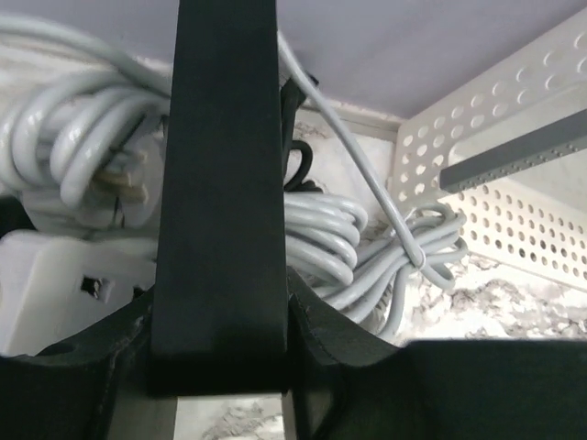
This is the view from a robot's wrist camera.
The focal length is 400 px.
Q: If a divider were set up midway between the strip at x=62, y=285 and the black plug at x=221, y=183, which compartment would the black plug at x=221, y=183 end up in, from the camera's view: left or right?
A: right
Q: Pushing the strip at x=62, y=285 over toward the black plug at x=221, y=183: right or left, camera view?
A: right
